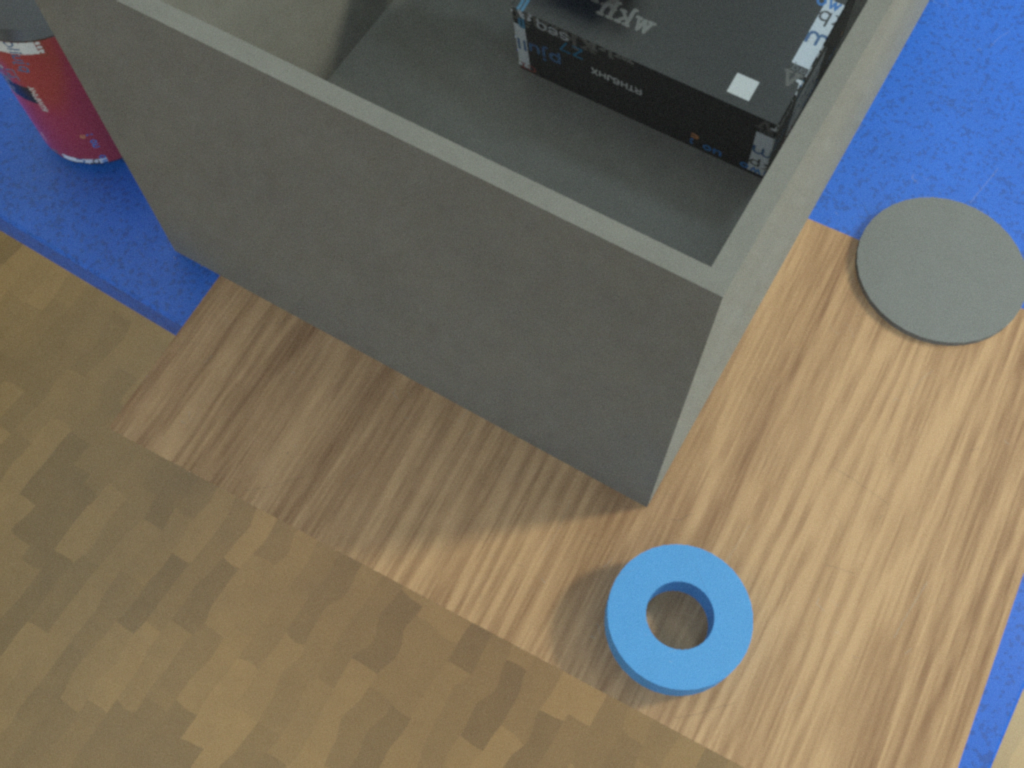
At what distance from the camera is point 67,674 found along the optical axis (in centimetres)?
141.2

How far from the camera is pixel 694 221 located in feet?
1.99

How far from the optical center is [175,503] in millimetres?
1508

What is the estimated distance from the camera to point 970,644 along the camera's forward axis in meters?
0.51

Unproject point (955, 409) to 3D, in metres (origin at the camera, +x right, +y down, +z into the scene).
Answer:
(0.233, 0.013, 0.562)

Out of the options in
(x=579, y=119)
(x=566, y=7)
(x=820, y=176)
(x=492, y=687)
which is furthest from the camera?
(x=492, y=687)

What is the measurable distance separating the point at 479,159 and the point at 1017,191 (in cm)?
39.8

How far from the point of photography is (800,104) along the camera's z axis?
605mm

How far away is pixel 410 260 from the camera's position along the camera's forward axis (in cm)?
44.4

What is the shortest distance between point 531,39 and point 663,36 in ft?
0.26

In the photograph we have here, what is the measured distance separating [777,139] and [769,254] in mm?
160

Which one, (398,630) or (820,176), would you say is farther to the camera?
(398,630)

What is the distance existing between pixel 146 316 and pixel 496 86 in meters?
0.25

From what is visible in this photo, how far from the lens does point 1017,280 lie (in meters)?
0.59

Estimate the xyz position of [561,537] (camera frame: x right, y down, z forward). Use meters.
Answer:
(0.025, 0.077, 0.535)

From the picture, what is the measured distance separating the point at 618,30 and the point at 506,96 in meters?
0.09

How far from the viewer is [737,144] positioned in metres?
0.60

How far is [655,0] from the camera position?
58.5 centimetres

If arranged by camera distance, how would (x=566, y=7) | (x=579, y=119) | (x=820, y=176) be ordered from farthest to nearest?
1. (x=579, y=119)
2. (x=566, y=7)
3. (x=820, y=176)

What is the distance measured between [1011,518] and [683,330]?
0.27 meters

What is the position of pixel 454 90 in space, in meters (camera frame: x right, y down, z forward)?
(-0.035, -0.177, 0.646)

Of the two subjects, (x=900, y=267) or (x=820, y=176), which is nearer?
(x=820, y=176)

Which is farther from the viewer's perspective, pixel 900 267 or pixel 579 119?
pixel 579 119
